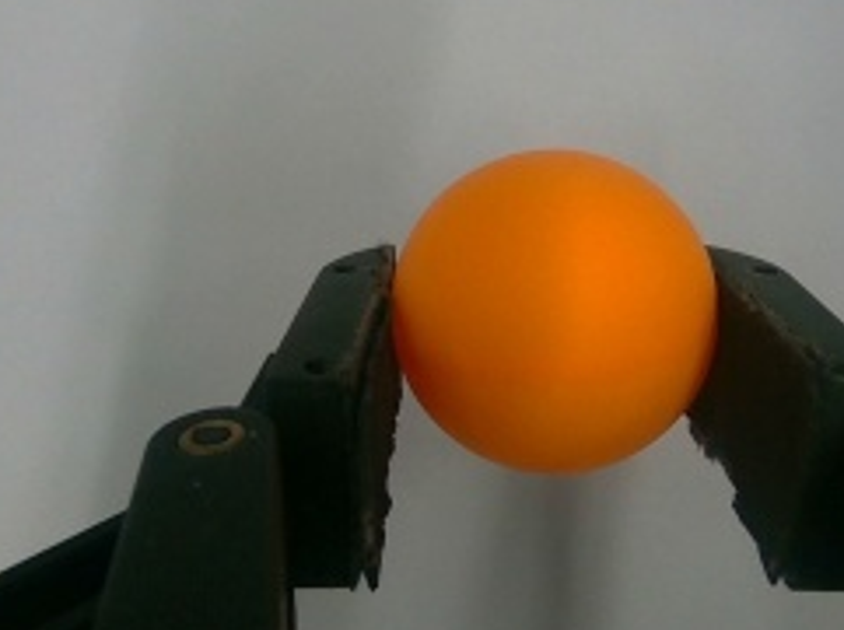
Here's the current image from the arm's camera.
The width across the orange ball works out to 3 centimeters.
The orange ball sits 7 centimeters from the camera.
